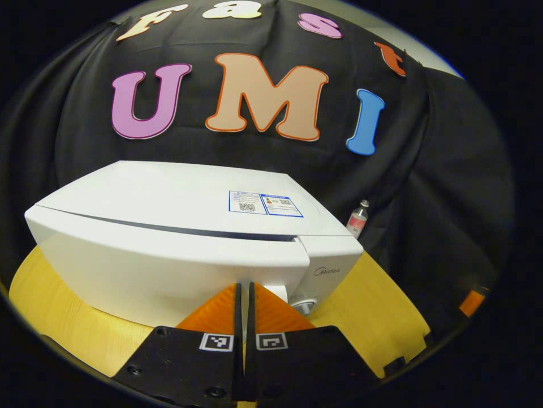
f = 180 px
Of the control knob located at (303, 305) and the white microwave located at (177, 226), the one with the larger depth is the control knob.
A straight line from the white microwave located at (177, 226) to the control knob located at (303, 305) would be 7 inches long.
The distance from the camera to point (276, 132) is 21 inches.
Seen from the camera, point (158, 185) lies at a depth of 8 inches.
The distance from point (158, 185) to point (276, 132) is 17 inches.
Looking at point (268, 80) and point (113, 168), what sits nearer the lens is point (113, 168).
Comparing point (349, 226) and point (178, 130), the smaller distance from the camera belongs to point (178, 130).
